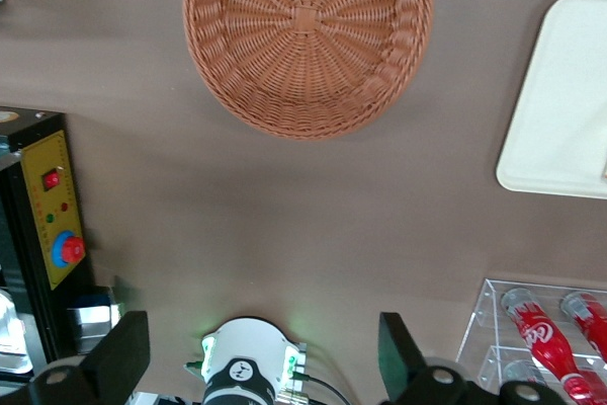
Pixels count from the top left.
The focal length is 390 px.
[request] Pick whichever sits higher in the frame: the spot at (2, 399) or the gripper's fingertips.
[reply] the gripper's fingertips
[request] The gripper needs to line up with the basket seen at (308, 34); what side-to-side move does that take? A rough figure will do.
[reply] right: 3 centimetres
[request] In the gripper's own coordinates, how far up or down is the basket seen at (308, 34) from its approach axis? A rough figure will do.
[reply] up: 20 centimetres
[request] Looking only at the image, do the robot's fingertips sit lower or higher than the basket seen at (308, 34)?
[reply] lower
